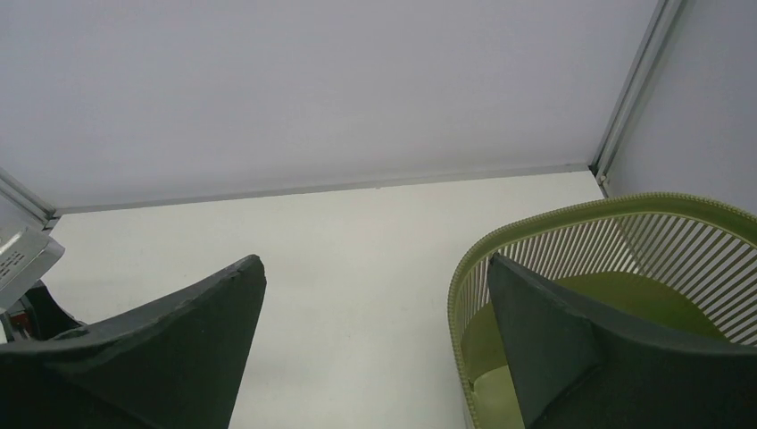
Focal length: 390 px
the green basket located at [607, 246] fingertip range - 31.6 cm
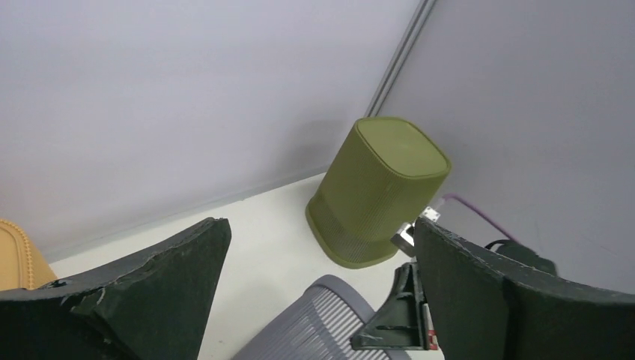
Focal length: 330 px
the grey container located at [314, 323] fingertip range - 33.6 cm
